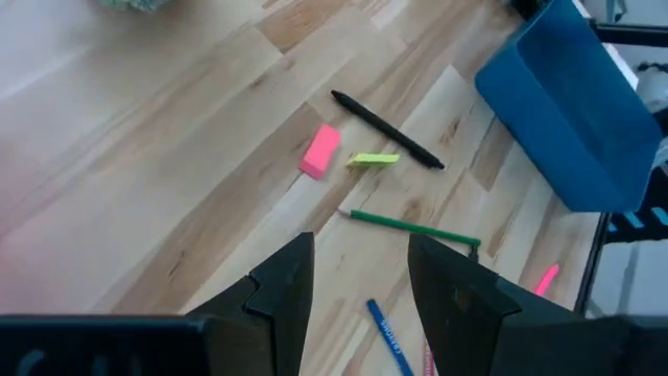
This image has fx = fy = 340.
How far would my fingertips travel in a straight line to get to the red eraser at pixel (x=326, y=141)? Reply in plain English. 215 mm.
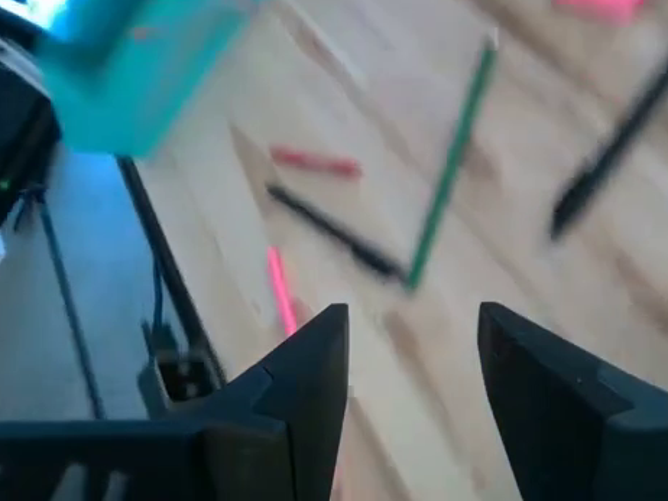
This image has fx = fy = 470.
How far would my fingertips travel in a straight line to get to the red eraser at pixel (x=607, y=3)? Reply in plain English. 237 mm.
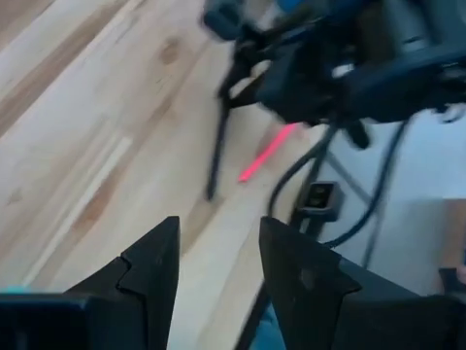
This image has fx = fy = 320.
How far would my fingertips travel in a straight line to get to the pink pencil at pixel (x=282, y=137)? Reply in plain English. 342 mm.
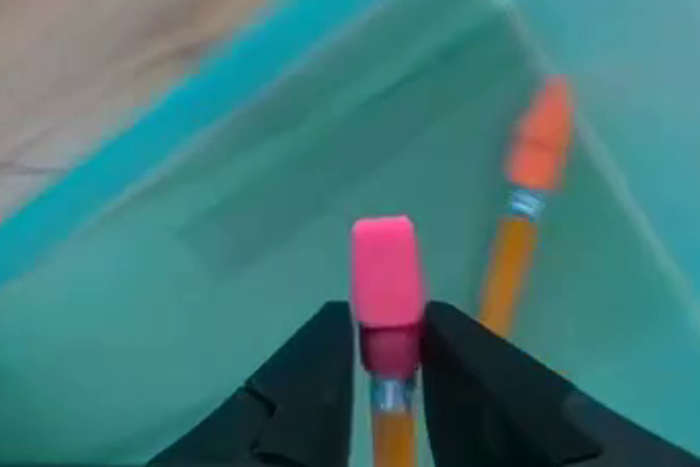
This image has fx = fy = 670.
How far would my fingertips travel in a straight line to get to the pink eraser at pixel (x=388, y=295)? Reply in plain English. 11 mm.
